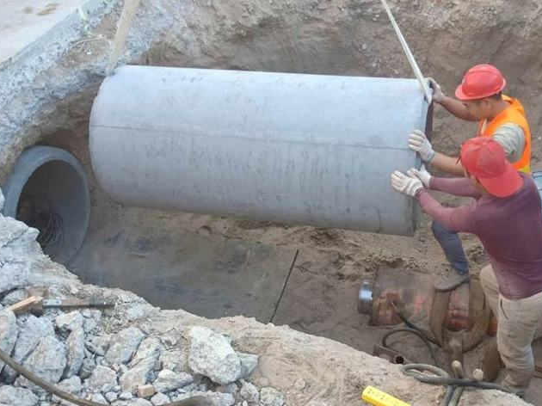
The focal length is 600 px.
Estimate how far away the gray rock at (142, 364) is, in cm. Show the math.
Edge pixels: (158, 339), (126, 391)
Physical span ≈ 32.6 cm
Apparent span = √((158 - 126)² + (391 - 339)²) = 61 px
Distance = focal length × physical span / apparent span = 600 × 32.6 / 61 = 320.7 cm
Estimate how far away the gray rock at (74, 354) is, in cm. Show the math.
Edge pixels: (76, 326), (73, 375)
Physical span ≈ 26.8 cm
Apparent span = √((76 - 73)² + (375 - 326)²) = 49 px
Distance = focal length × physical span / apparent span = 600 × 26.8 / 49 = 328.2 cm
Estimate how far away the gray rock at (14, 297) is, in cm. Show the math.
Edge pixels: (1, 303), (26, 290)
Physical span ≈ 16.7 cm
Apparent span = √((26 - 1)² + (303 - 290)²) = 28 px
Distance = focal length × physical span / apparent span = 600 × 16.7 / 28 = 357.9 cm
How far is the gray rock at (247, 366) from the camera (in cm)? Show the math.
Edge pixels: (245, 353), (245, 378)
Physical span ≈ 13.6 cm
Apparent span = 378 - 353 = 25 px
Distance = focal length × physical span / apparent span = 600 × 13.6 / 25 = 326.4 cm
